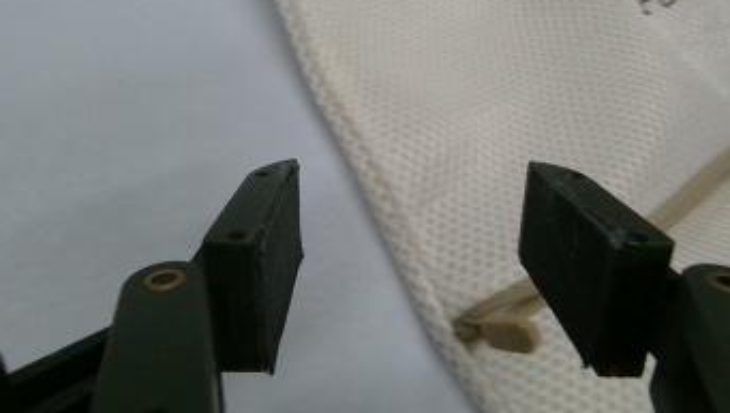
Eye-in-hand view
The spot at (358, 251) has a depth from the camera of 6.4 in.
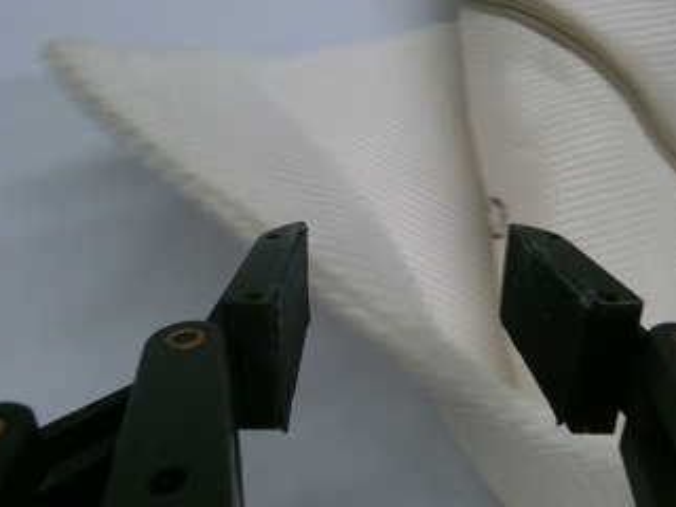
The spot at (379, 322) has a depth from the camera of 6.5 in.
